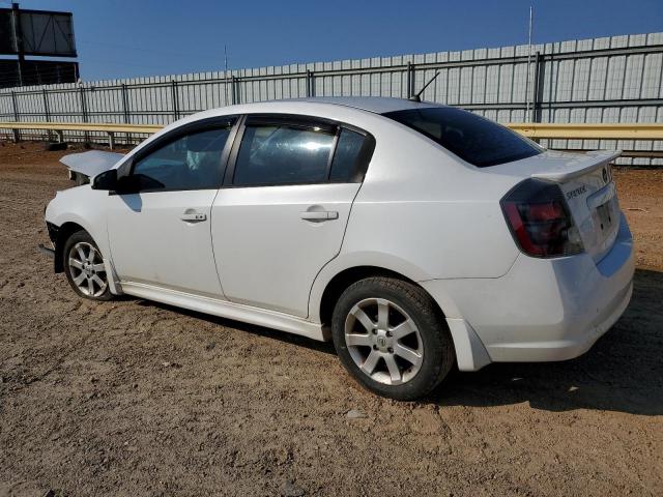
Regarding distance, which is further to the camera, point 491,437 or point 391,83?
point 391,83

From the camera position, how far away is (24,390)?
3.59 meters

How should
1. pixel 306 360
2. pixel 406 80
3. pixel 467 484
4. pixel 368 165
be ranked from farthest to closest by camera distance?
pixel 406 80 > pixel 306 360 > pixel 368 165 > pixel 467 484

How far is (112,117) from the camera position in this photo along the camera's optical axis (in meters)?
25.9

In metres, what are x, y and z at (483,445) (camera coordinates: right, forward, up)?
(0.74, 2.92, -0.97)

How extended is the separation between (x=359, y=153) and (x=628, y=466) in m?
2.06

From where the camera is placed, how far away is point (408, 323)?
3.18 m

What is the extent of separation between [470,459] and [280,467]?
2.95ft

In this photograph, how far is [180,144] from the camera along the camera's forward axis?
14.3ft

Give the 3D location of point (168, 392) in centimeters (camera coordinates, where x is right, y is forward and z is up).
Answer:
(-97, 354, -86)

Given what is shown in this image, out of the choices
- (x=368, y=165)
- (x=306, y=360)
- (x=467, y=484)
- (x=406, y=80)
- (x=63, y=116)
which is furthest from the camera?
(x=63, y=116)

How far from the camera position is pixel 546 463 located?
9.04 ft

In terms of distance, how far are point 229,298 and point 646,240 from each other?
4.98 meters

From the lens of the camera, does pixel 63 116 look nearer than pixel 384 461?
No

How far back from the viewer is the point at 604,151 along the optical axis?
3.97 meters

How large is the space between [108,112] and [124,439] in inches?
1005

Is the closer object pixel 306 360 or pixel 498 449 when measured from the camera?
pixel 498 449

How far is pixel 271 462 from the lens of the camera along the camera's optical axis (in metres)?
2.84

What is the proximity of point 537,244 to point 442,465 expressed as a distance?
112cm

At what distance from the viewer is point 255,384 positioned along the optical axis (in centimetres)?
364

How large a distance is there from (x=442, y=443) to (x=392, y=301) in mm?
758

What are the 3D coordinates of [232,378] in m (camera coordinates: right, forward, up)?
(-0.62, 3.72, -0.81)

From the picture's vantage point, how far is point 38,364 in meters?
3.95
